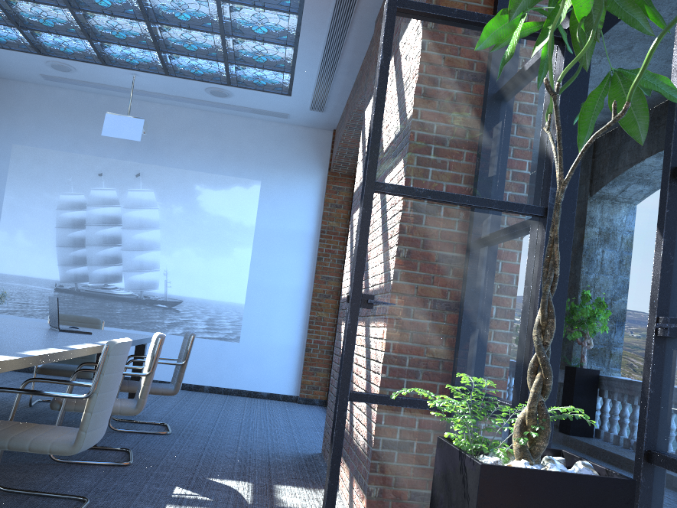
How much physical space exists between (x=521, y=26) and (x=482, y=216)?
911mm

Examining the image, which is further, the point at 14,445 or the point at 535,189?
the point at 14,445

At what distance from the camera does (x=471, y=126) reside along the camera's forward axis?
110 inches

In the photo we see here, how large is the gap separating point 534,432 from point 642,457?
0.66 meters

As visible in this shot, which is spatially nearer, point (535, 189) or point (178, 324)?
point (535, 189)

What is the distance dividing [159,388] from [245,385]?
12.0ft

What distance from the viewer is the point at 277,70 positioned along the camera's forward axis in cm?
800

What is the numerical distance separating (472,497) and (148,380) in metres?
3.74

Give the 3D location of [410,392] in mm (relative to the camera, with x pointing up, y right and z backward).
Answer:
(-550, 285, -2659)

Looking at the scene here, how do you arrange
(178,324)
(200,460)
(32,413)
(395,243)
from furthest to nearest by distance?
(178,324) → (32,413) → (200,460) → (395,243)

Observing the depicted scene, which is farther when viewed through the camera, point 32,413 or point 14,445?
point 32,413

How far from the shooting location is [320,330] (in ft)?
31.8

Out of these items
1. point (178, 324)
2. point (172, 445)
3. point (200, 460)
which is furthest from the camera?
point (178, 324)

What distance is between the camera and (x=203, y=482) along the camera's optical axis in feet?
14.5

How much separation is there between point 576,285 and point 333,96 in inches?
166

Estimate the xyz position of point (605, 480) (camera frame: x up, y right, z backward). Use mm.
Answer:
(-448, 530, -1321)

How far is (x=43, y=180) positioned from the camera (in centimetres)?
955

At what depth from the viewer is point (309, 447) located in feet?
20.2

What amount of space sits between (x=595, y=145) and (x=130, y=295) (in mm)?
6840

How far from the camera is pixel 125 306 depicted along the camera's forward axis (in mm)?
9509

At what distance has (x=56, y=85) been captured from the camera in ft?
31.5

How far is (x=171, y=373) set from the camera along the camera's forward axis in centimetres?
949

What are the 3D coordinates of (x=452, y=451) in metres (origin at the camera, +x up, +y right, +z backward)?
(-0.44, 0.25, -1.48)
